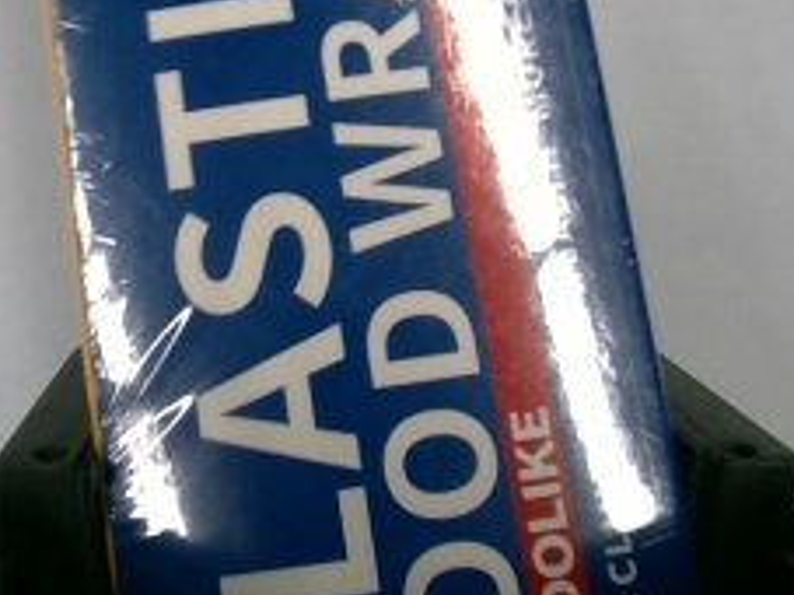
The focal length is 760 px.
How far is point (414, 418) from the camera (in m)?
0.07
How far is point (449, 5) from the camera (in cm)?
7.7
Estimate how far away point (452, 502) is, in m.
0.07
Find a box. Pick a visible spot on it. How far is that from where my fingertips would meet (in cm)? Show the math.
Where the fingertips would meet: pixel (349, 369), depth ≈ 11.2 cm
Box: pixel (407, 575), depth ≈ 7.0 cm
Forward = object depth - fingertip depth = 7.0 - 11.2 = -4.2 cm
Right of the fingertips ≈ 0.2 cm
Down from the fingertips ≈ 1.7 cm
Distance = sqrt(forward^2 + right^2 + down^2) = sqrt((-4.2)^2 + 0.2^2 + 1.7^2) = 4.5 cm
